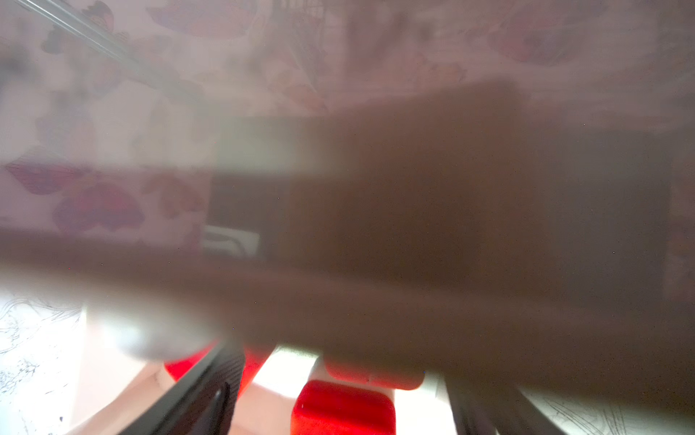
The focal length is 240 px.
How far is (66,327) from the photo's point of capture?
301 mm

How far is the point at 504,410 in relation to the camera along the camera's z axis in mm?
64

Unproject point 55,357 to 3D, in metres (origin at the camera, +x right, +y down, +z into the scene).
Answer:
(-0.358, 0.169, 0.304)

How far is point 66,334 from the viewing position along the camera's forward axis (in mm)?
301

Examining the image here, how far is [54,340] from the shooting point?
305 millimetres

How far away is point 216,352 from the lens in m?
0.082

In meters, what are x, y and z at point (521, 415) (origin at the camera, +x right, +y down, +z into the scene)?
(0.045, 0.047, 0.060)

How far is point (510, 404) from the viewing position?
6.5 cm

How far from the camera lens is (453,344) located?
22.4 cm

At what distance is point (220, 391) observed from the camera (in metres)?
0.083

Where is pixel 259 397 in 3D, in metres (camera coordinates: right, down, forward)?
(-0.055, 0.115, 0.163)

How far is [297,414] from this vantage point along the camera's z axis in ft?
0.444
